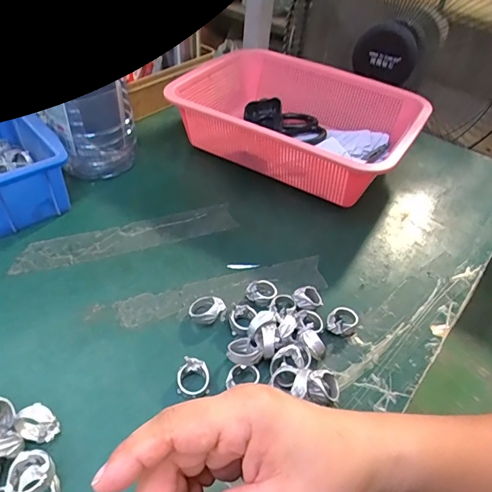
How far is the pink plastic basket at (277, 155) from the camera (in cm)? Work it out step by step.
Opposite edges: (186, 72), (400, 160)
Physical size ≈ 31.2 cm
Size in pixels = √((400 − 186)² + (160 − 72)²) = 231 px
Focal length ≈ 420 px
Distance from the camera = focal length × physical size / size in pixels = 420 × 31.2 / 231 = 56.7 cm
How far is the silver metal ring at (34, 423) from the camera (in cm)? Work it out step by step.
Opposite edges: (23, 408), (51, 441)
Physical size ≈ 3.0 cm
Size in pixels = √((51 − 23)² + (441 − 408)²) = 43 px
Distance from the camera = focal length × physical size / size in pixels = 420 × 3.0 / 43 = 29.3 cm
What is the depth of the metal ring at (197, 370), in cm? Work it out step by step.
Opposite edges: (193, 357), (193, 398)
Physical size ≈ 3.2 cm
Size in pixels = 398 − 357 = 41 px
Distance from the camera = focal length × physical size / size in pixels = 420 × 3.2 / 41 = 32.8 cm
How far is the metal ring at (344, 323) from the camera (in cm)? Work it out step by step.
Opposite edges: (326, 321), (358, 321)
Physical size ≈ 2.9 cm
Size in pixels = 358 − 326 = 32 px
Distance from the camera = focal length × physical size / size in pixels = 420 × 2.9 / 32 = 38.1 cm
